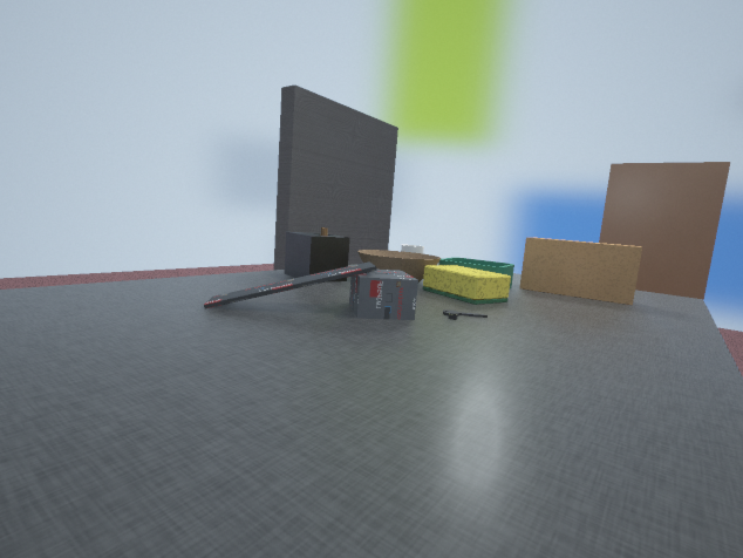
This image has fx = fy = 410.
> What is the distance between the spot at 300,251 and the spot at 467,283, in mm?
264
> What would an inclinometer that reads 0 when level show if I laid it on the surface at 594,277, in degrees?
90
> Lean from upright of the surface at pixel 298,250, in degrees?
0
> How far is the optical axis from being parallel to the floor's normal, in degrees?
82
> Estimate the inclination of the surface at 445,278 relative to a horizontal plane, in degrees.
89
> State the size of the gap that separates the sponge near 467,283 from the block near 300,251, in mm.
125
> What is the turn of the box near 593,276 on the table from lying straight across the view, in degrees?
31
